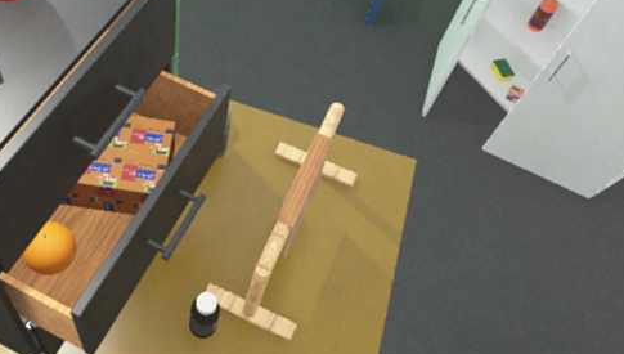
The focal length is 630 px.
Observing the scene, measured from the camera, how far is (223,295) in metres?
1.041

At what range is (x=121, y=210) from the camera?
88.6 centimetres

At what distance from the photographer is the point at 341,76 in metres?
2.625

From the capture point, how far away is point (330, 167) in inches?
47.97

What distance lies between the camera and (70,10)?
0.638 meters

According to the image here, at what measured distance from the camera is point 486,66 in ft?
9.172

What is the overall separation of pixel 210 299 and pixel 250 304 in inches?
2.96

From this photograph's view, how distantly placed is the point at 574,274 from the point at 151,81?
1.956m

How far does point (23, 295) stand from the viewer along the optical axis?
27.44 inches

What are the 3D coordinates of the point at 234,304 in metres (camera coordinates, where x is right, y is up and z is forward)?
(-0.129, -0.211, 1.038)

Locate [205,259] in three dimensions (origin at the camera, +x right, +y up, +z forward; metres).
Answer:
(-0.186, -0.143, 1.080)

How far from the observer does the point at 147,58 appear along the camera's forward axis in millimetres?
761
